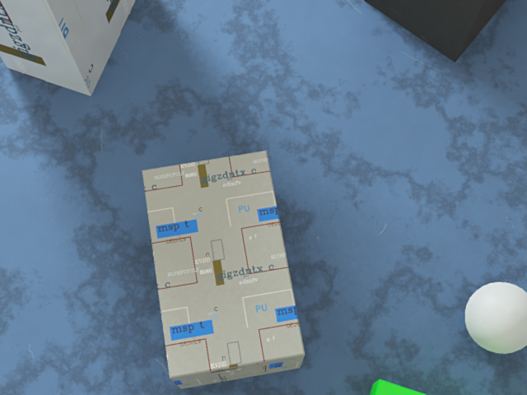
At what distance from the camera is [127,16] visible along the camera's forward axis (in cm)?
56.6

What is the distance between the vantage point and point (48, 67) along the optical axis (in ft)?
1.73

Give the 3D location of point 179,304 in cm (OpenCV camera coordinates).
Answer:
(-4.7, 5.9, 43.7)

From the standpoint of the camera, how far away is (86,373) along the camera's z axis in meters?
0.49

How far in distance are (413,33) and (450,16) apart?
4.7cm

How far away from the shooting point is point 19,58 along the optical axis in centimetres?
52.9

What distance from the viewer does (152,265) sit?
510 millimetres

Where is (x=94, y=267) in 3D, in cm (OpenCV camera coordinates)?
(-11.0, 4.5, 50.9)

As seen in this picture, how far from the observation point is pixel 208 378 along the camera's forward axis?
0.46 m

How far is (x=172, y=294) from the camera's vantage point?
43.8 cm

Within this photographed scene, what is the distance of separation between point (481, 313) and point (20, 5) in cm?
32.3

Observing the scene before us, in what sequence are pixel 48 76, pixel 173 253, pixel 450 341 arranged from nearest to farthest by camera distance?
pixel 173 253 < pixel 450 341 < pixel 48 76

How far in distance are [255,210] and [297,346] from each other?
81 mm

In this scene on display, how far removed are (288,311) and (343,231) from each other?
100mm

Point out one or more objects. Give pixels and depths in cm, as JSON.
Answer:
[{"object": "ball", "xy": [498, 318], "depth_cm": 45.8}]

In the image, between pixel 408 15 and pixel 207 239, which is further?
pixel 408 15

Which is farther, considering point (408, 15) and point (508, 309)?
point (408, 15)

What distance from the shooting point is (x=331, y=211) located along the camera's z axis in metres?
0.52
